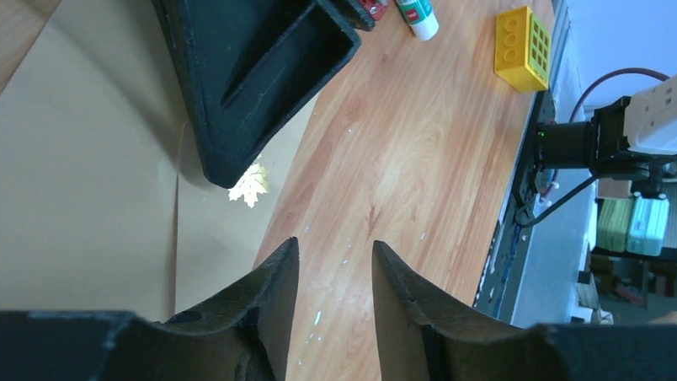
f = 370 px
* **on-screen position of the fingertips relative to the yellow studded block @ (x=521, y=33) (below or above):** below
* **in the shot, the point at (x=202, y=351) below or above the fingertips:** below
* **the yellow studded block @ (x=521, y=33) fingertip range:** 0.358 meters
